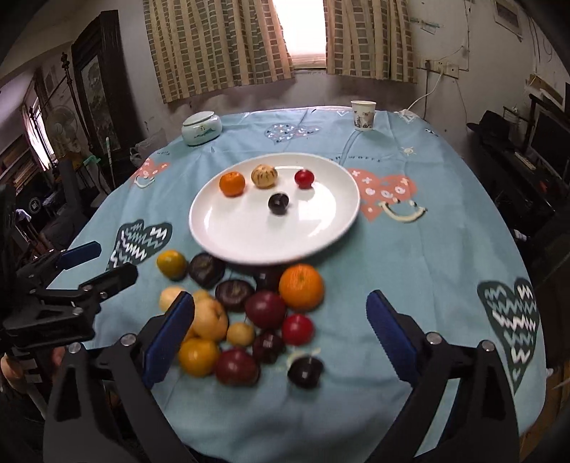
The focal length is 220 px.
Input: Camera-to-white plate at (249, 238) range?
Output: 301 mm
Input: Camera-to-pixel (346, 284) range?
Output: 238 mm
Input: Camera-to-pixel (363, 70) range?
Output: 792 mm
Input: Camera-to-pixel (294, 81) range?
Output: 1035 mm
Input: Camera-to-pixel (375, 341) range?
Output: 185 mm
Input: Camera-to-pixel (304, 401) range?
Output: 151 mm
